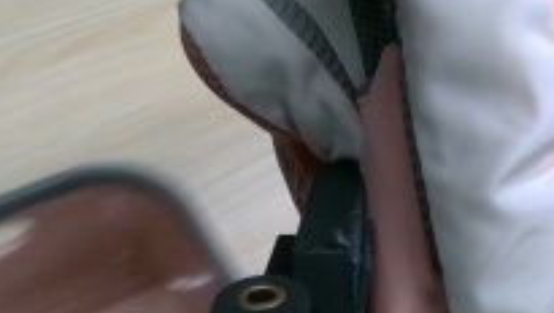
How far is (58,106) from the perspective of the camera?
1.207 feet

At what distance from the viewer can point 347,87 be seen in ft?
0.31

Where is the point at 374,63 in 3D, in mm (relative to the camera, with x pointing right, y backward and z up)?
(16, -92, 15)

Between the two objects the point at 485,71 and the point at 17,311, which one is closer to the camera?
the point at 485,71

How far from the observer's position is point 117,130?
1.201 ft

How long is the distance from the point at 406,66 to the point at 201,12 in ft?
0.12

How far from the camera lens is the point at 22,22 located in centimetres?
39.5

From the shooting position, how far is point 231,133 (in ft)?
1.24

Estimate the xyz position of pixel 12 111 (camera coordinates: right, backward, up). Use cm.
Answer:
(-14.5, -36.2, 2.5)

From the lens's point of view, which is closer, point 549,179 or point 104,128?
point 549,179

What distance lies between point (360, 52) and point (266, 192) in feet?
0.89

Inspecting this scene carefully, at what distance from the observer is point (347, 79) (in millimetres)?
94

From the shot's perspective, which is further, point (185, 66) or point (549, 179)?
point (185, 66)

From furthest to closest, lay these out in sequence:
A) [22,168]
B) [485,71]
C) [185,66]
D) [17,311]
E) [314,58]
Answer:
1. [185,66]
2. [22,168]
3. [17,311]
4. [314,58]
5. [485,71]

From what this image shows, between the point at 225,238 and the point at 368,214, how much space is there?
25.8 cm

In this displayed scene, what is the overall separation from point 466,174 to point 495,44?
0.02m

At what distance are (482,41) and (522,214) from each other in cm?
2.3

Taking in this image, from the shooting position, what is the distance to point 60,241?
0.900 feet

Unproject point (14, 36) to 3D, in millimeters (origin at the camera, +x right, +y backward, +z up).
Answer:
(-154, -388, 72)

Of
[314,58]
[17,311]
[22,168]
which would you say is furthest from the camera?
[22,168]

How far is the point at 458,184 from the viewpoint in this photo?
0.236 feet

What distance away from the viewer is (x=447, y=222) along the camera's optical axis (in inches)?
2.90

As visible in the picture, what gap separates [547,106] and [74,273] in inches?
10.43
